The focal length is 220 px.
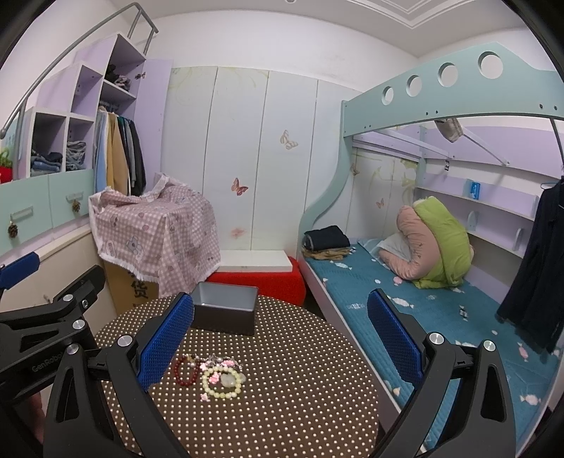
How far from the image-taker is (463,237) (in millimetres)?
1077

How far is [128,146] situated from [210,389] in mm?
1477

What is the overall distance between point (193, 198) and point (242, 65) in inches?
44.57

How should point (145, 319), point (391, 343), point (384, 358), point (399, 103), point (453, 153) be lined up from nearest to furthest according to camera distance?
point (391, 343), point (145, 319), point (384, 358), point (399, 103), point (453, 153)

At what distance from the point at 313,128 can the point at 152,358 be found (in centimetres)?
175.9

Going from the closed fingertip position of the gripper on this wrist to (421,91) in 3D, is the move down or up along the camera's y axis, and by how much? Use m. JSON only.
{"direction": "up", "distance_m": 0.688}

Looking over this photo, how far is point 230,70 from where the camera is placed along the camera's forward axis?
4.310 feet

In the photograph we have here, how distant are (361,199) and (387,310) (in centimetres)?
184.3

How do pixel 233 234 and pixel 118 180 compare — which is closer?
pixel 118 180

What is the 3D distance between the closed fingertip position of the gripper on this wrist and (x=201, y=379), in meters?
0.296

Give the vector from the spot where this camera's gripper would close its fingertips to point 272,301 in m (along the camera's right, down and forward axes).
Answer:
(-0.016, 0.138, 0.424)

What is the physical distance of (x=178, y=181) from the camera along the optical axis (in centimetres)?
145.3

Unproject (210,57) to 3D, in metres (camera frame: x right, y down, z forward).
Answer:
(-0.533, -1.413, 1.244)

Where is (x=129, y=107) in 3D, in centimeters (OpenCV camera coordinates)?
(-114.3, -98.1, 116.8)

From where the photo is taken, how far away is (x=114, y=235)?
83.1 centimetres

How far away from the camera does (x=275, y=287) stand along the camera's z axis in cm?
148.9

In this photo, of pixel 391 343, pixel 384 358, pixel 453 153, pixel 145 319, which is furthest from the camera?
pixel 453 153

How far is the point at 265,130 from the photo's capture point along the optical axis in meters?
1.510

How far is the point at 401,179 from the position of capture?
1.768 metres

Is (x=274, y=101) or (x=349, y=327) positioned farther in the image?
(x=274, y=101)

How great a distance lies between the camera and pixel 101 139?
2.714 feet

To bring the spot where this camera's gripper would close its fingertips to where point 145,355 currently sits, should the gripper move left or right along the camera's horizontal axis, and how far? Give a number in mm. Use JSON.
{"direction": "left", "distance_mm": 51}

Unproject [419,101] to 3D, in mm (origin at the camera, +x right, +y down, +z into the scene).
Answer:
(646, -608, 699)

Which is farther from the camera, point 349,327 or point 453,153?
point 453,153

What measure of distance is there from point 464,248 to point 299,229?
1278 millimetres

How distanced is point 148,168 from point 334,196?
1.473m

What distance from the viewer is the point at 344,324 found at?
915 millimetres
